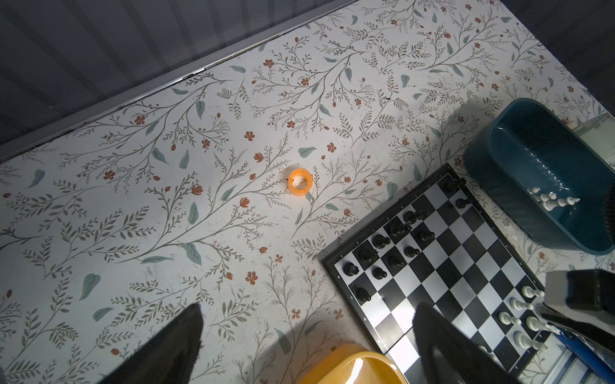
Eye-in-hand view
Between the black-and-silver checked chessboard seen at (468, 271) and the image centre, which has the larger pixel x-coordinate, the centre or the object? the object
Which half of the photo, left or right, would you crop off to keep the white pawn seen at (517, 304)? left
